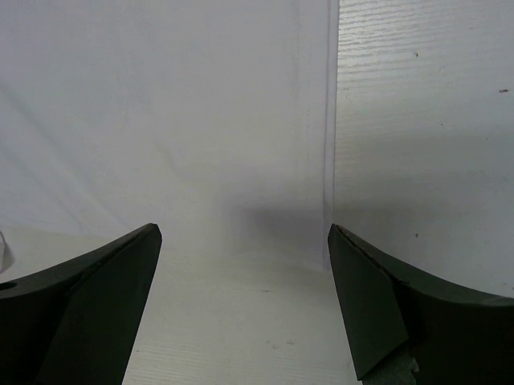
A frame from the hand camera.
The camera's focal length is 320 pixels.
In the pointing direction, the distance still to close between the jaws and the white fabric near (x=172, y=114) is 4.5in.
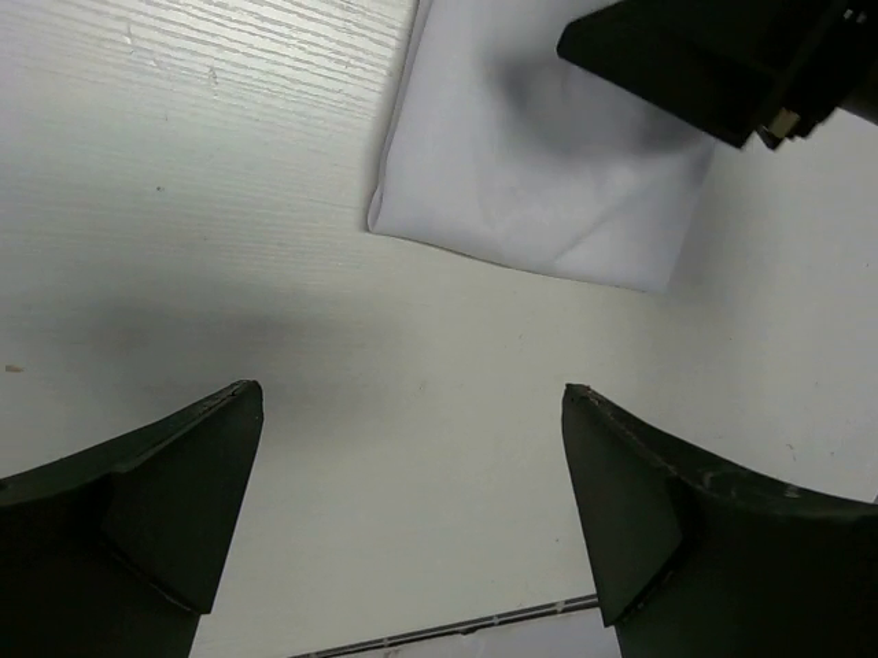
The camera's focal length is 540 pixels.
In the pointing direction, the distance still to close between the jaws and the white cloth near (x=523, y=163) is 7.0in.
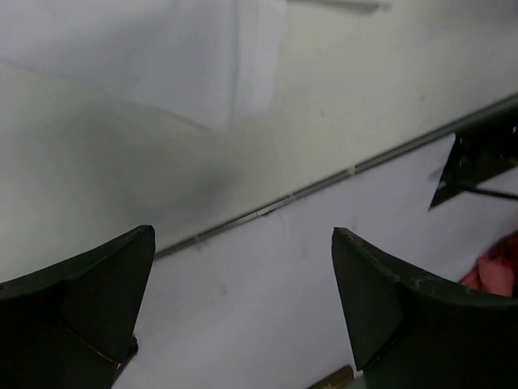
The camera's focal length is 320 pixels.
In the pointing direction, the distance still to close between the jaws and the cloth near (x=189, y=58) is 4.1in.
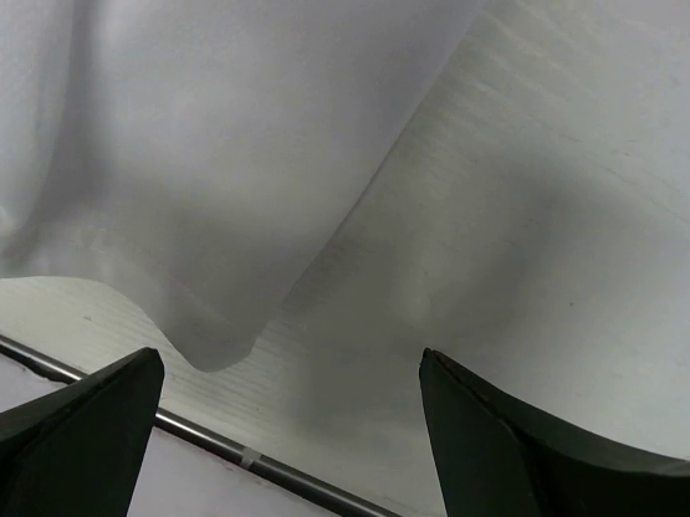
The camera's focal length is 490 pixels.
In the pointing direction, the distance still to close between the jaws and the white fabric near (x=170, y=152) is 1.1in.
